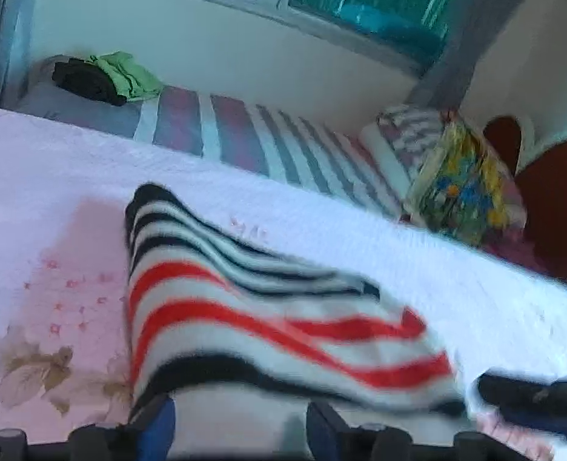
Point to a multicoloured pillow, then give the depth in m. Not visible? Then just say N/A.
(460,186), 1.50 m
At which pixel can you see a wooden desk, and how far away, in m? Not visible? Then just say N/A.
N/A
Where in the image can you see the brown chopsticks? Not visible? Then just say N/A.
N/A
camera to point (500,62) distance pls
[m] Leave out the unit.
2.02
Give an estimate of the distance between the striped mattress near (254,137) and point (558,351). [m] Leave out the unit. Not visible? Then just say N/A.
1.23
